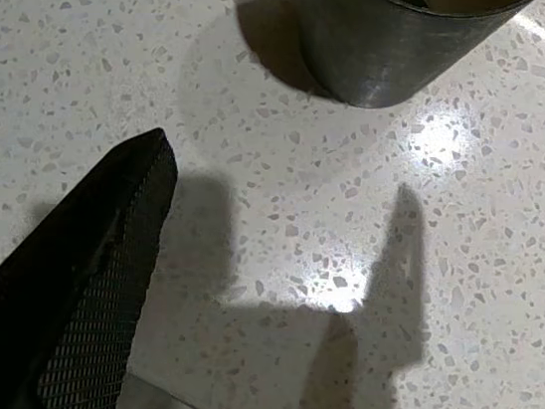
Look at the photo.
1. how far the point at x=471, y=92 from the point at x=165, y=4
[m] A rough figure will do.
0.13 m
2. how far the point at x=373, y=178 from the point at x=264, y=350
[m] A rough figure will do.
0.08 m
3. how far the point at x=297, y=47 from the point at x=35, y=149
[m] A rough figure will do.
0.11 m
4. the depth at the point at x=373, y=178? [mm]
263 mm
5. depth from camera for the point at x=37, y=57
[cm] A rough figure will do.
27 cm
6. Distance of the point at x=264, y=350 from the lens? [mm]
254 mm
